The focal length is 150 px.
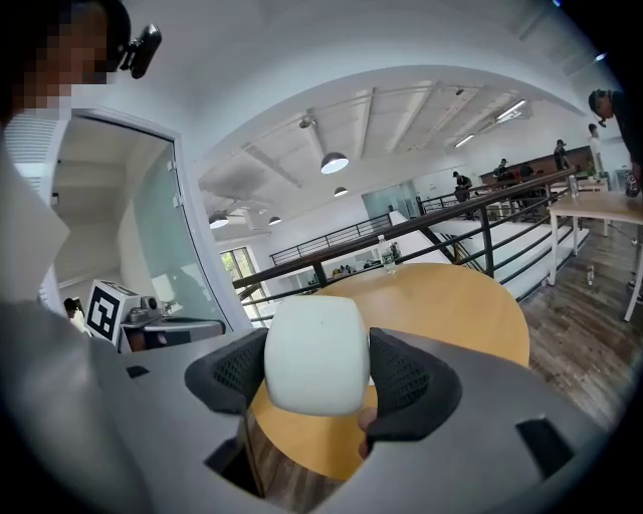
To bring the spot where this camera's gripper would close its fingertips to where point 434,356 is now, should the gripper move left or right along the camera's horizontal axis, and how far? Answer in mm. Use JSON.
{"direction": "right", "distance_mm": 50}

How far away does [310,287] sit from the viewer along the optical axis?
1121mm

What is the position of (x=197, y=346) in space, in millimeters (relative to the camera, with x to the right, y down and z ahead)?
(-54, 42, 49)

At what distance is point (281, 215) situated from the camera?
20.806 feet

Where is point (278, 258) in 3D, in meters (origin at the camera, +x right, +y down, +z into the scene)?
(-1.914, 0.291, 6.848)

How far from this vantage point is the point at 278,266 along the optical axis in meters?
1.142

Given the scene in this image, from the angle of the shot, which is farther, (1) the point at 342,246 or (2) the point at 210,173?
(2) the point at 210,173

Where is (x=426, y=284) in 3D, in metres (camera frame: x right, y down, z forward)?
(0.467, 0.143, 0.580)

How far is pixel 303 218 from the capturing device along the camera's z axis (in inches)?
252.25

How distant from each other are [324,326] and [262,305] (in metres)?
5.352

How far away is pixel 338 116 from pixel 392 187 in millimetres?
3748

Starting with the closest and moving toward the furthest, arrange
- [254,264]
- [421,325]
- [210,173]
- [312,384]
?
1. [312,384]
2. [421,325]
3. [210,173]
4. [254,264]

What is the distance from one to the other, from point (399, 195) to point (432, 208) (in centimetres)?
146.8

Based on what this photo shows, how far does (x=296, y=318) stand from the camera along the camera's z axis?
78mm

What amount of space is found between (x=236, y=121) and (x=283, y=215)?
5.549 meters

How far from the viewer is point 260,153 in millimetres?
3181

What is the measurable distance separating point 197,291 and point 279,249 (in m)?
5.962

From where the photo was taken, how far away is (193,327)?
0.143 m

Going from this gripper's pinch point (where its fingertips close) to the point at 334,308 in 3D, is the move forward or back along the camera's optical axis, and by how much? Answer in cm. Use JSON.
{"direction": "back", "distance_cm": 2.2}

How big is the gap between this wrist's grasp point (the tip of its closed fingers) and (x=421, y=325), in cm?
46.3

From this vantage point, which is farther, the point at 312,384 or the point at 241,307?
the point at 241,307

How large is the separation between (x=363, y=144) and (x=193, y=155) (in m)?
5.170

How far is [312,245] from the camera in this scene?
21.456 feet

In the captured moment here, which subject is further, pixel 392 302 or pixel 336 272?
pixel 336 272

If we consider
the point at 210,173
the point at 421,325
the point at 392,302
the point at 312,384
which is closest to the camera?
the point at 312,384

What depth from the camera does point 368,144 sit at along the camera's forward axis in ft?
15.008

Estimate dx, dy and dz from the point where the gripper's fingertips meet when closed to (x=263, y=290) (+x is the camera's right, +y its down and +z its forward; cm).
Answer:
(-243.3, 161.0, 611.1)
